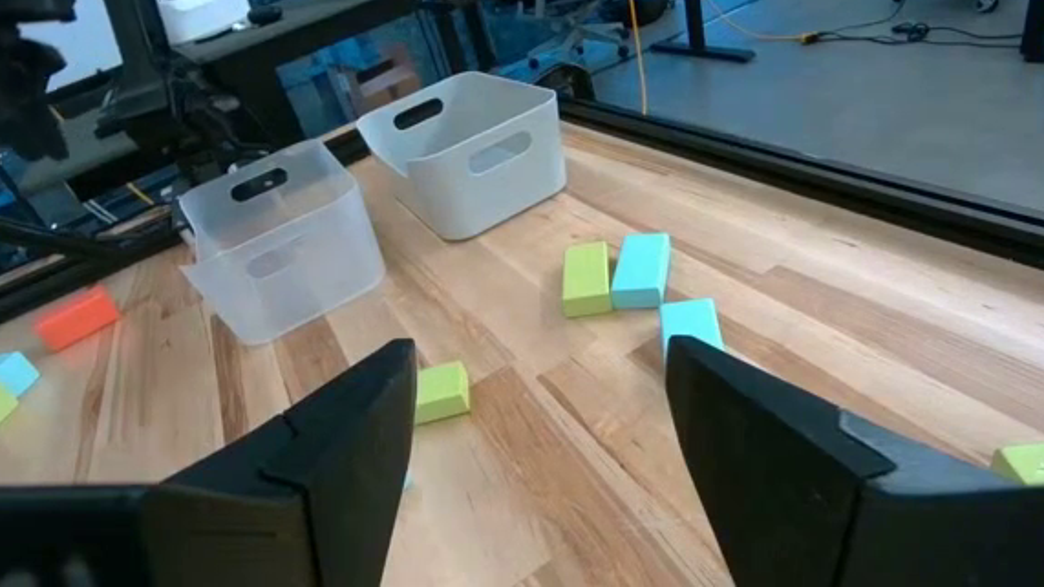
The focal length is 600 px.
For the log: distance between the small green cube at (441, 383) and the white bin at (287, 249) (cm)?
My estimate is 16.7 centimeters.
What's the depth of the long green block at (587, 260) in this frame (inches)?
I'd say 15.6 inches.
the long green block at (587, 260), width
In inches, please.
I'd say 1.1 inches.
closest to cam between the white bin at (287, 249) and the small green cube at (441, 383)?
That's the small green cube.
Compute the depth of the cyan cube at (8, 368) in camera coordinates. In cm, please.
That's 48.8 centimeters.
